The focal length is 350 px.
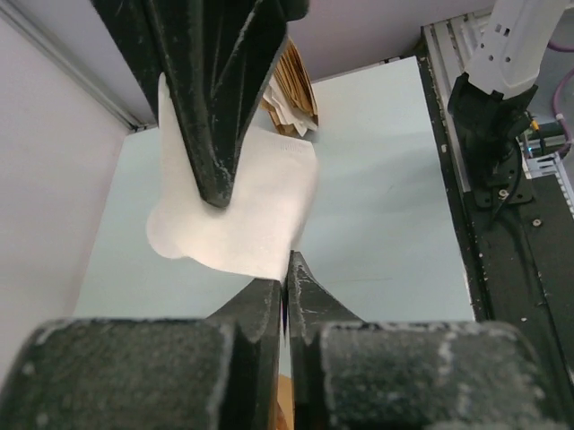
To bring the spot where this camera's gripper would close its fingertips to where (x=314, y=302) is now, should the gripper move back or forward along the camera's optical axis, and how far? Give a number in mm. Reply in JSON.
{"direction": "back", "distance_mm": 57}

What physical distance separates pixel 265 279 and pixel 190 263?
55.4 cm

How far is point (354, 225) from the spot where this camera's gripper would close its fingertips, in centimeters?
41.9

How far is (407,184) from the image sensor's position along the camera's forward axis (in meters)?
0.56

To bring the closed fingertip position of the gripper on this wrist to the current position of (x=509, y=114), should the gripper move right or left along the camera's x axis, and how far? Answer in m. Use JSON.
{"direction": "right", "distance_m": 0.261}

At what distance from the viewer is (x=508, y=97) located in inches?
15.29

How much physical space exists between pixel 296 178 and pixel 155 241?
0.07 metres

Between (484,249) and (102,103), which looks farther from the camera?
(102,103)

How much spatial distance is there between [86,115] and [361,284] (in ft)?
2.39

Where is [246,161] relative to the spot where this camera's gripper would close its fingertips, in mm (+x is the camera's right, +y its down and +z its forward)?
(-17, -42, 3)

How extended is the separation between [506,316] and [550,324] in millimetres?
45

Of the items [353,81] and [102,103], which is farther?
[102,103]

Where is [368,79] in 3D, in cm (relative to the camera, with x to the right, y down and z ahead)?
(15.3, -27.2, 68.4)

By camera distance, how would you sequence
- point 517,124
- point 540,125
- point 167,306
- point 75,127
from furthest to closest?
1. point 75,127
2. point 167,306
3. point 540,125
4. point 517,124

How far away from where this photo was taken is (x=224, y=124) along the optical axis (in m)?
0.13

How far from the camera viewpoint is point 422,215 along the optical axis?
0.52 metres

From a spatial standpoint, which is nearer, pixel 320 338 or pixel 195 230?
pixel 320 338

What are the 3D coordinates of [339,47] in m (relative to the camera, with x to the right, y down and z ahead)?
(0.102, -0.355, 0.724)

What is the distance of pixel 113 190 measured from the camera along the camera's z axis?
2.658 feet

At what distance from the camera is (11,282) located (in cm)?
60.0

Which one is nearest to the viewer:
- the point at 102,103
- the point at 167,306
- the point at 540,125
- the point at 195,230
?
the point at 195,230

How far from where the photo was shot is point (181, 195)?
125mm

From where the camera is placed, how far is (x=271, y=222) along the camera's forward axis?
0.462 feet

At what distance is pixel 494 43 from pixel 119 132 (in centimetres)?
83.5

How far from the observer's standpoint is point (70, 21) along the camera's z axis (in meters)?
0.69

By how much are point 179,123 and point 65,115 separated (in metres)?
0.80

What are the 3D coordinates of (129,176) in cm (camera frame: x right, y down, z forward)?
(-37.4, -9.7, 81.2)
